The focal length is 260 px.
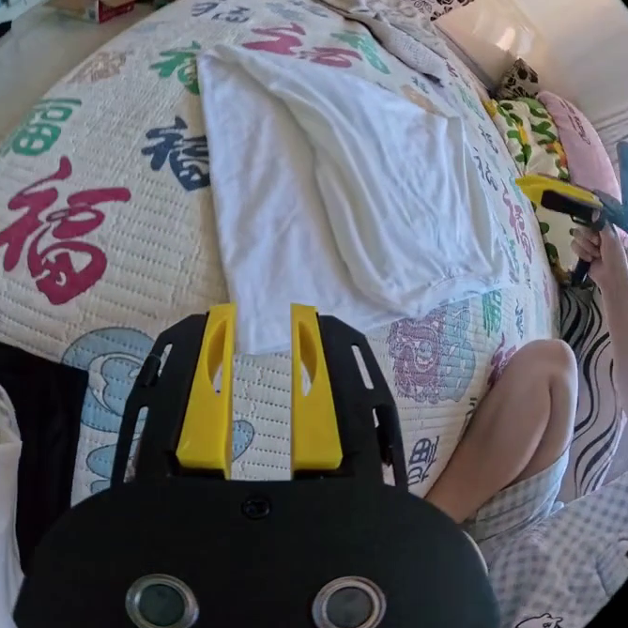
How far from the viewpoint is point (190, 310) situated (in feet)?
0.634

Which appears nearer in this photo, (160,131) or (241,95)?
(160,131)

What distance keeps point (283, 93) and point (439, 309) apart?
352mm

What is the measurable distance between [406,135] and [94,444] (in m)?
0.584

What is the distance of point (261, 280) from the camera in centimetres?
22.3

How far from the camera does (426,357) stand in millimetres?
323

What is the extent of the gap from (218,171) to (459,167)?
1.680 ft

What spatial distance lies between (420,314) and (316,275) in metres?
0.154

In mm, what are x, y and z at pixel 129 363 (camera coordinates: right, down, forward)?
(-139, 41, 166)

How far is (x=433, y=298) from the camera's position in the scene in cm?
34.0

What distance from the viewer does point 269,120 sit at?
0.811ft

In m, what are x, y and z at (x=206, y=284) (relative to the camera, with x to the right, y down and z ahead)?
(-0.087, -0.024, 0.202)

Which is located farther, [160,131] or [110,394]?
[160,131]

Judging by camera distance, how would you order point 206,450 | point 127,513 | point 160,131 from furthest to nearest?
1. point 160,131
2. point 206,450
3. point 127,513

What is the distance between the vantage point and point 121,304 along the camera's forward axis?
166mm

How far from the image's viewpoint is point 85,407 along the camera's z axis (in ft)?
0.473

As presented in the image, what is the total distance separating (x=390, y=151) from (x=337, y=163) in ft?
0.429

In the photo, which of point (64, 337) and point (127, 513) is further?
point (64, 337)

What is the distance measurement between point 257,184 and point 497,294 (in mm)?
485

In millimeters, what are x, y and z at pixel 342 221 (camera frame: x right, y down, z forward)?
(32, -98, 272)

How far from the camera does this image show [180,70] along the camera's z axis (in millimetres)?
205

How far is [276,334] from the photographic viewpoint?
0.227 m

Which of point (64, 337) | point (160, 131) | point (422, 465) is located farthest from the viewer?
point (422, 465)
